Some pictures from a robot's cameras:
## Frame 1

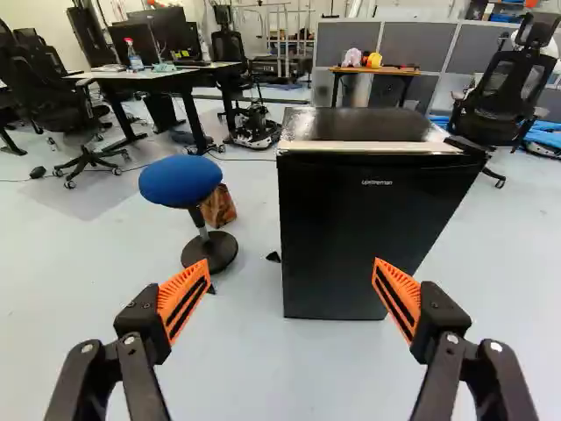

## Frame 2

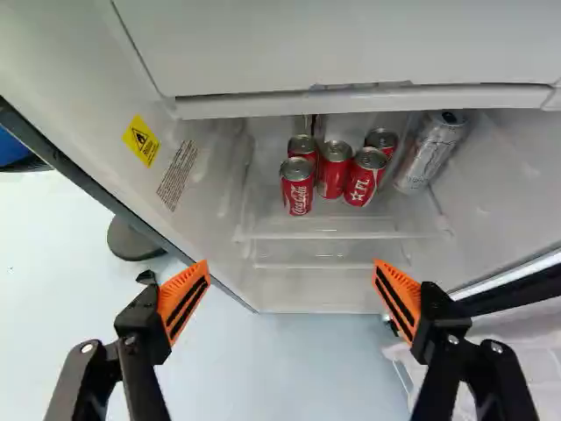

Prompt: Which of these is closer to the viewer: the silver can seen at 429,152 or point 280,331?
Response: the silver can seen at 429,152

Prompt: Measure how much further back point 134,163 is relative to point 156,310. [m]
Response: ~0.05 m

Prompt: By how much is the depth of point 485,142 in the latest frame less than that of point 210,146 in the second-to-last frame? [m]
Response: 2.03 m

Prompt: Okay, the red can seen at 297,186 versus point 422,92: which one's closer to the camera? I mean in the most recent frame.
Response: point 422,92

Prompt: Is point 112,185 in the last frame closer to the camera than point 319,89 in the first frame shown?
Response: yes

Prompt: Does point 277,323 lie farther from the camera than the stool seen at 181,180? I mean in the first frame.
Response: yes

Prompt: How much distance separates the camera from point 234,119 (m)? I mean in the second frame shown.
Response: ~0.39 m

